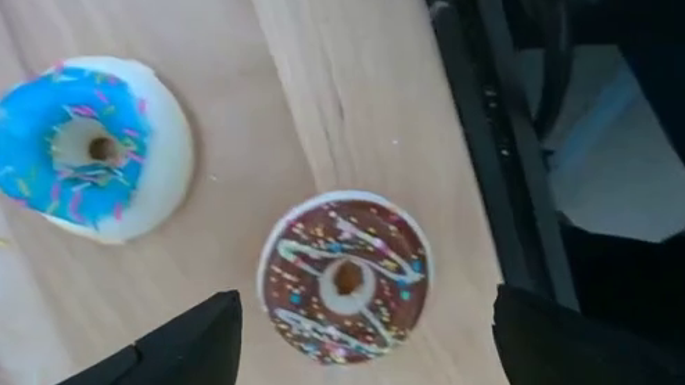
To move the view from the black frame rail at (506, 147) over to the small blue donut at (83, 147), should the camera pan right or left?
left
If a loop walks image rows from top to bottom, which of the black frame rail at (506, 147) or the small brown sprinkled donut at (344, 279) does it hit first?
the black frame rail
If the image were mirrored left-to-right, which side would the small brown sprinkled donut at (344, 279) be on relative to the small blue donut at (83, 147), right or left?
left
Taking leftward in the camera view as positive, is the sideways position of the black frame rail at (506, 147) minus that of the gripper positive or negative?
negative
